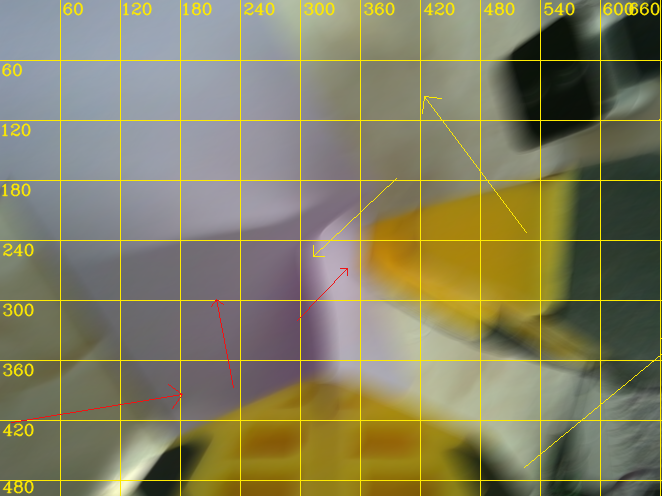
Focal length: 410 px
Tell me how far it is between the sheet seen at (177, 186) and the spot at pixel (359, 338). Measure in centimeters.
9.3

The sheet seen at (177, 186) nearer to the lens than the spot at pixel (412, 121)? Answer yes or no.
yes

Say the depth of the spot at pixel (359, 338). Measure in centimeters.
16.3

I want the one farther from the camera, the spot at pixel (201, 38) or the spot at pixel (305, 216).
spot at pixel (305, 216)

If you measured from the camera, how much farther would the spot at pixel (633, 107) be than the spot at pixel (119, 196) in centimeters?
4.3

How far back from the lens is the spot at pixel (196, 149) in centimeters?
11.0

